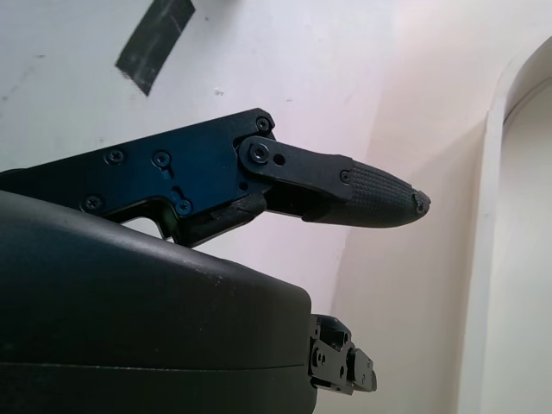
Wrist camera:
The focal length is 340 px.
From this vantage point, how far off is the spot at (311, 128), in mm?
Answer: 457 mm
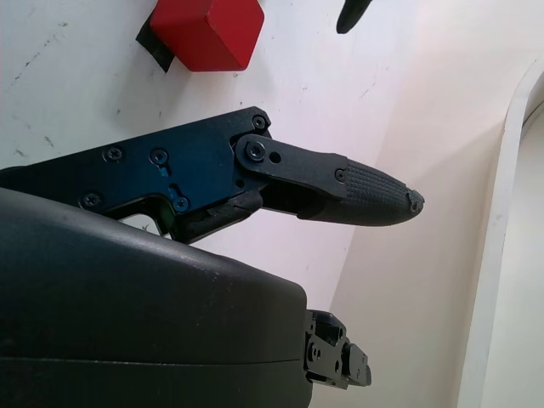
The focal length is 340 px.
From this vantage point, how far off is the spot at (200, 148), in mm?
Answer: 87 mm
